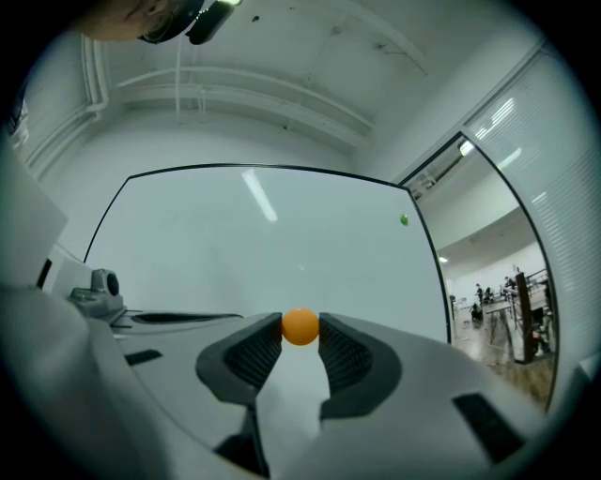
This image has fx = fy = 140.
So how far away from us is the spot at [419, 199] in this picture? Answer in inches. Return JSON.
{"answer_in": 103.9}
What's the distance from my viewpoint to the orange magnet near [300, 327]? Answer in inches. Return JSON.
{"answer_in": 4.0}
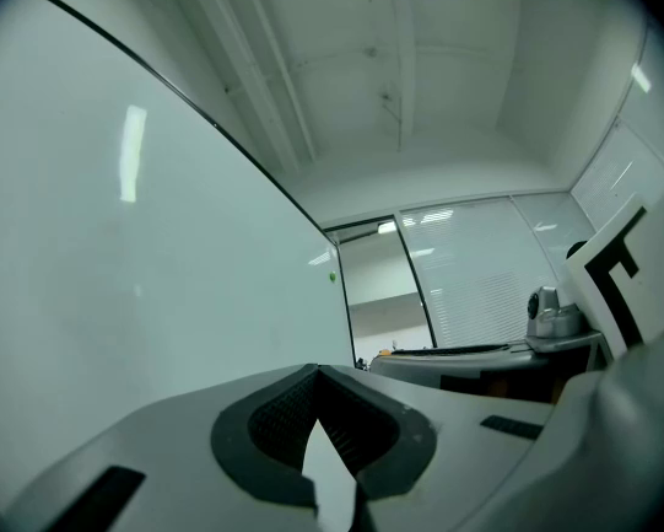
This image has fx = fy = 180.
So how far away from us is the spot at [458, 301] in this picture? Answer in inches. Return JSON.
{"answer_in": 47.4}
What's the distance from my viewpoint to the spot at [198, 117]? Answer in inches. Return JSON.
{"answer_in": 9.1}
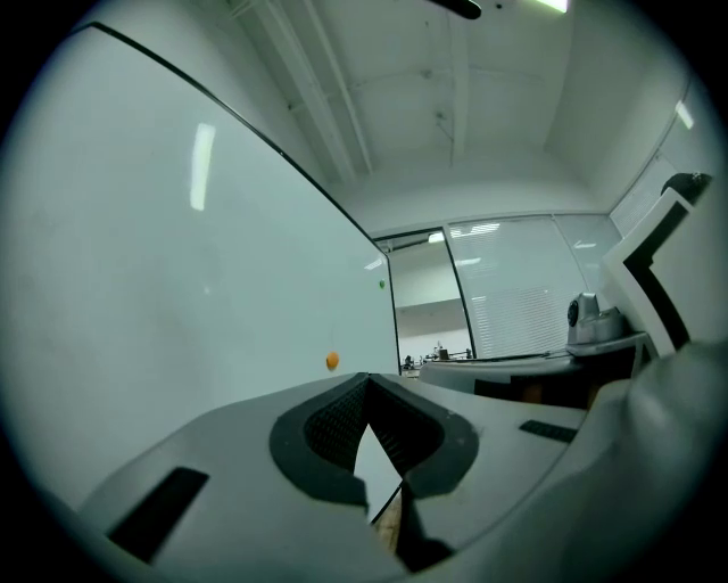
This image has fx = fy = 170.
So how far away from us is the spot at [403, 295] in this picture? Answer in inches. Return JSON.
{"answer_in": 122.3}
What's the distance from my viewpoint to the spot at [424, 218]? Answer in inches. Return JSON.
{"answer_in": 61.4}
